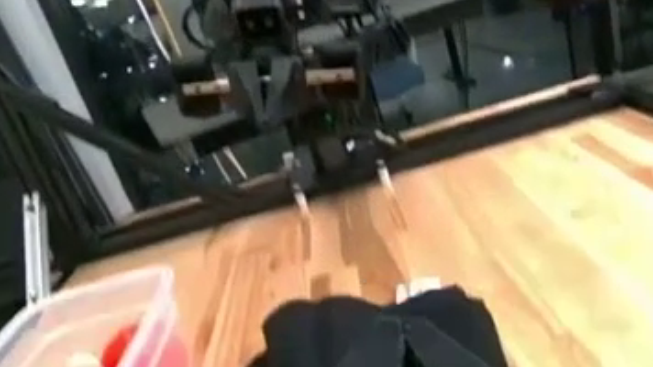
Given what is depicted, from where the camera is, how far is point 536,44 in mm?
3763

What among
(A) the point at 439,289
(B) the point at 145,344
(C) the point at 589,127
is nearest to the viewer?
(B) the point at 145,344

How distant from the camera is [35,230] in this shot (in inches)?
29.43

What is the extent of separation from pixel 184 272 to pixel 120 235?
0.622 ft

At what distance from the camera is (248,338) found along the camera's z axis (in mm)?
483

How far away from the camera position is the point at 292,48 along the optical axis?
1.959 ft

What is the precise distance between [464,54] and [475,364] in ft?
12.959

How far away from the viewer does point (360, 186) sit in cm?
76.4

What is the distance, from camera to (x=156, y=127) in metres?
1.316

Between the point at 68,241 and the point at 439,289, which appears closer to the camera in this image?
the point at 439,289

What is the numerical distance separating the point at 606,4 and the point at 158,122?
2.513m

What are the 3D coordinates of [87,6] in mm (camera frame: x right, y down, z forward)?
(-1430, -1050, 3734)

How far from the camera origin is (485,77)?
3859 millimetres

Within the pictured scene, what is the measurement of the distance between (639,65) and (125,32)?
3.252 meters

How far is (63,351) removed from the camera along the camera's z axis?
45.1cm

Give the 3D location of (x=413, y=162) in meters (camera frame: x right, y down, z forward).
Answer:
(0.113, -0.026, 0.776)

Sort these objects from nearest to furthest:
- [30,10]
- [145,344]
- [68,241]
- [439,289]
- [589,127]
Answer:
[145,344] < [439,289] < [589,127] < [68,241] < [30,10]

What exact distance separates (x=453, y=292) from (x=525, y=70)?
11.952 ft

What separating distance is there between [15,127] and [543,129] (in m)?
0.647

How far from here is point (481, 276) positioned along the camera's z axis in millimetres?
466

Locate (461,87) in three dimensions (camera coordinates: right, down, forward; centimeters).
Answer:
(86.7, -61.1, 388.3)

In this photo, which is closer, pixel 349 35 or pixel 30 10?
pixel 349 35

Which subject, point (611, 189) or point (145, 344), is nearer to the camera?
point (145, 344)
